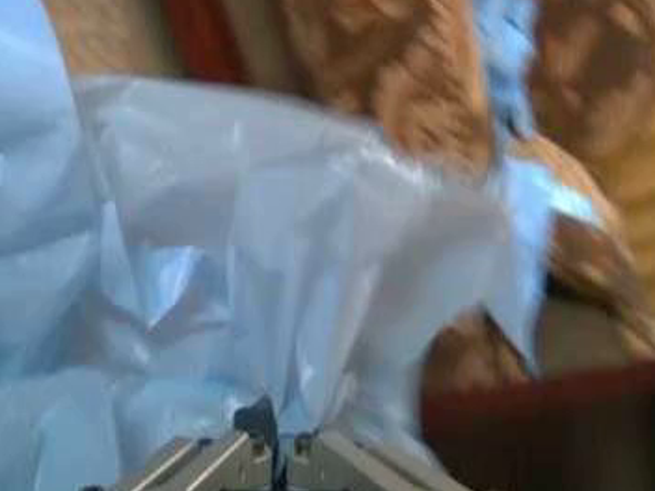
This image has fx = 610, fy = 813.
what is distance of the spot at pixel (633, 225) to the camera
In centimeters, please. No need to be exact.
Maybe 304 cm.
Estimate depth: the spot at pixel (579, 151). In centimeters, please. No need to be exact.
168 cm.
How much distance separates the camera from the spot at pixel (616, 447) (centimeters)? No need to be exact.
The camera is 63 cm from the spot at pixel (616, 447).
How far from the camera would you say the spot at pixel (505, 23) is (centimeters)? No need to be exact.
It's 125 cm away.
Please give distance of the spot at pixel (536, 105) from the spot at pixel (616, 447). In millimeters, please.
About 1050 mm.
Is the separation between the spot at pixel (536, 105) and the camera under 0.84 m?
No.
